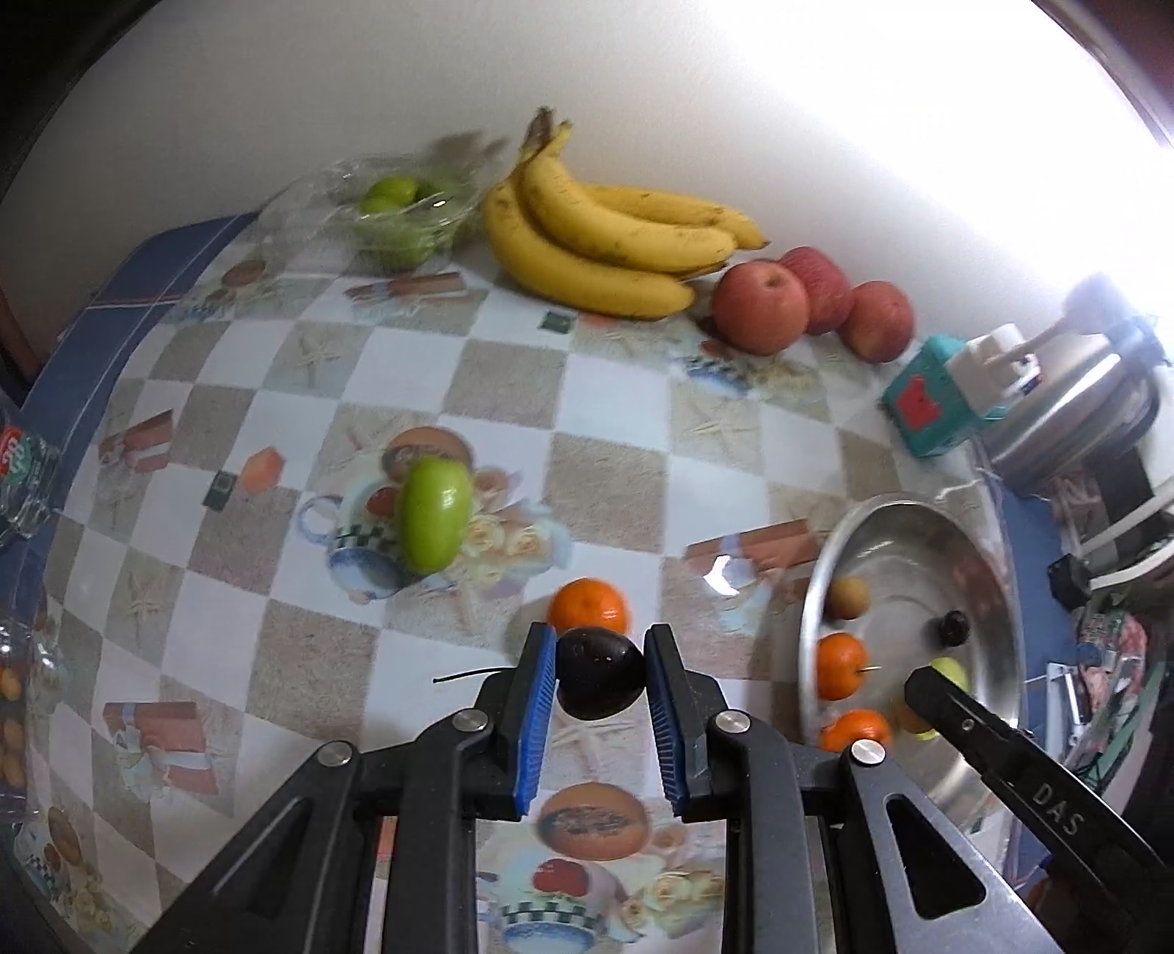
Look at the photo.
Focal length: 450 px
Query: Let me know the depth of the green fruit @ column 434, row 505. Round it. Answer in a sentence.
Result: In camera coordinates, the green fruit @ column 434, row 505 has a depth of 19 centimetres.
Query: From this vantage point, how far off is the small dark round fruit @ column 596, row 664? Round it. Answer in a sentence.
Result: The small dark round fruit @ column 596, row 664 has a depth from the camera of 12 centimetres.
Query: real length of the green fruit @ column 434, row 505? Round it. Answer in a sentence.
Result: Measured end to end, the green fruit @ column 434, row 505 is approximately 5 centimetres.
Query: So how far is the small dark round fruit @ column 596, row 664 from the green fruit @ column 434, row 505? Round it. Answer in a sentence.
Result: The small dark round fruit @ column 596, row 664 and the green fruit @ column 434, row 505 sit about 11 centimetres from each other.
